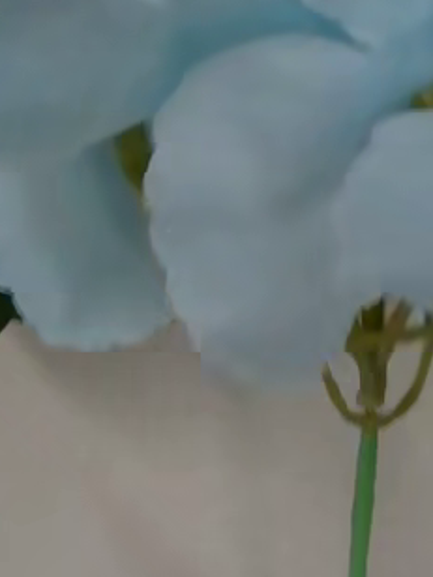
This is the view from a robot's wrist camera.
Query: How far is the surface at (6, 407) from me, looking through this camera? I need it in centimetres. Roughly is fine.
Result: 22 centimetres.
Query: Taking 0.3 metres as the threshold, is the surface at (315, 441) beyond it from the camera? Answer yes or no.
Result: No.
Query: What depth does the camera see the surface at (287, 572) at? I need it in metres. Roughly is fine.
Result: 0.21 metres.
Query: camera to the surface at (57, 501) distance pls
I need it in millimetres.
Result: 223 millimetres.
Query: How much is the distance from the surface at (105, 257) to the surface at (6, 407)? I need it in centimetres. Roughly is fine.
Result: 15 centimetres.
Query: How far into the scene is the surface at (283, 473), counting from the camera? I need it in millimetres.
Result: 200 millimetres.
